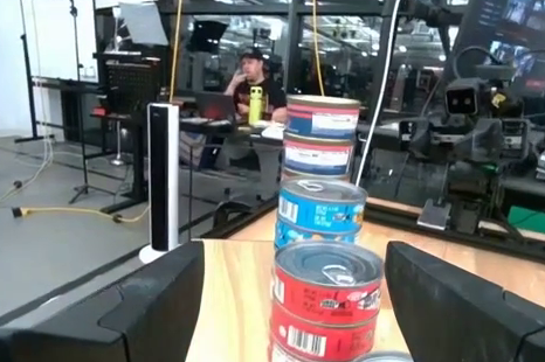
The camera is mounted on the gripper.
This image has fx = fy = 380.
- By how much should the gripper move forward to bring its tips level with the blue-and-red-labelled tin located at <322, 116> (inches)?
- 12.5 in
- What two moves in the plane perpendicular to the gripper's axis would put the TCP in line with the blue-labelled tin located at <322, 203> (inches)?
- Right 1.8 in / down 2.7 in
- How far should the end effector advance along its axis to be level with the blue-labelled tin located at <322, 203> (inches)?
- 8.8 in
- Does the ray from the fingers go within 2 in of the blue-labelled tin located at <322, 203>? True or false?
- False
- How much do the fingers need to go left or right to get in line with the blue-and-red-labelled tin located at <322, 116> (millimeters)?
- Right 56 mm
